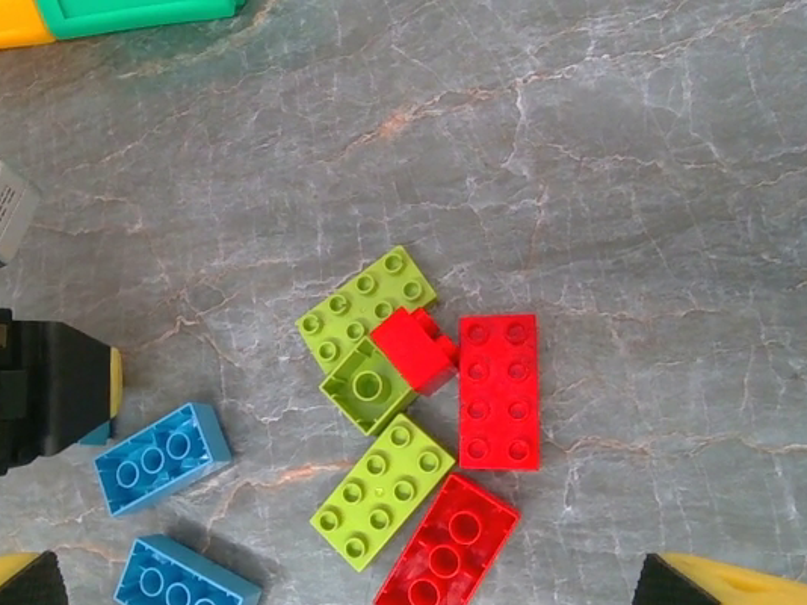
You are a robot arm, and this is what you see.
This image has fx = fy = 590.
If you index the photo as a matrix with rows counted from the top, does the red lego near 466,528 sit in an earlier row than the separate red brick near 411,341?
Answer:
No.
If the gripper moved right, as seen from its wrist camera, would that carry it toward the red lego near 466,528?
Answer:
Yes.
